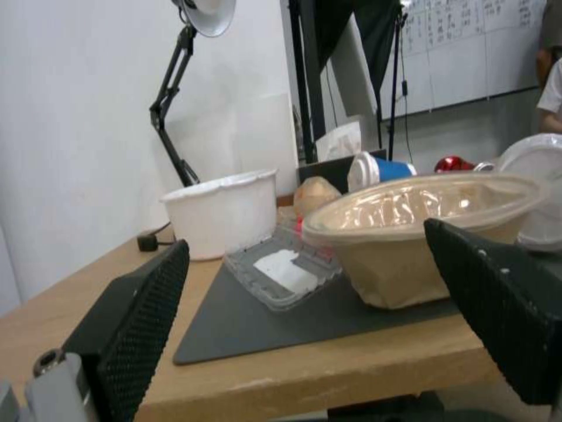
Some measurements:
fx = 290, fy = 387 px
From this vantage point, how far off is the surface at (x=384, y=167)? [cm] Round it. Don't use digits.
fifty-four centimetres
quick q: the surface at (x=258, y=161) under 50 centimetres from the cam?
nope
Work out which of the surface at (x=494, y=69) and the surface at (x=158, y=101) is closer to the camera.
the surface at (x=158, y=101)
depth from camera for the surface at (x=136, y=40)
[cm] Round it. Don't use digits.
eighty centimetres
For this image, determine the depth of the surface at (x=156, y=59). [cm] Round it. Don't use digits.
eighty-one centimetres
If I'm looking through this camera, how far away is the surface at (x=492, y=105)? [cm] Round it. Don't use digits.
two hundred eighty-six centimetres
